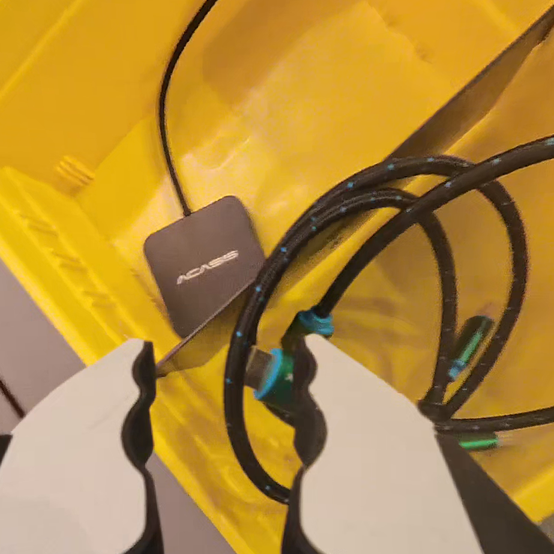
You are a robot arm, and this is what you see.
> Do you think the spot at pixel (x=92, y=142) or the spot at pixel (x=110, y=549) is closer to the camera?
the spot at pixel (x=110, y=549)
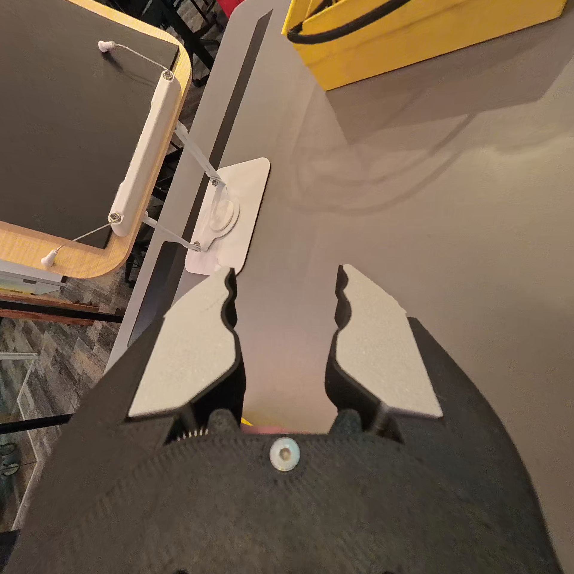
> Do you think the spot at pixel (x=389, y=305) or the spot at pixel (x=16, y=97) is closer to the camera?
the spot at pixel (x=389, y=305)
